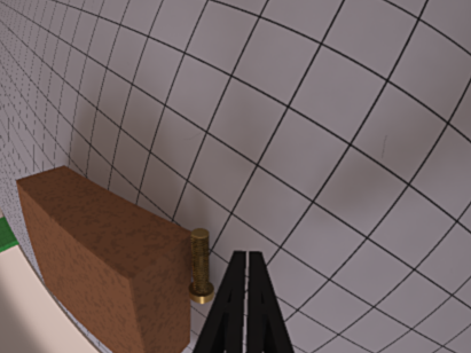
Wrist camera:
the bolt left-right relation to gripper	left
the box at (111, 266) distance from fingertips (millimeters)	50
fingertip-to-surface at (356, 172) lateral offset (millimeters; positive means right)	+36
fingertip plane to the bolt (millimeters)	19
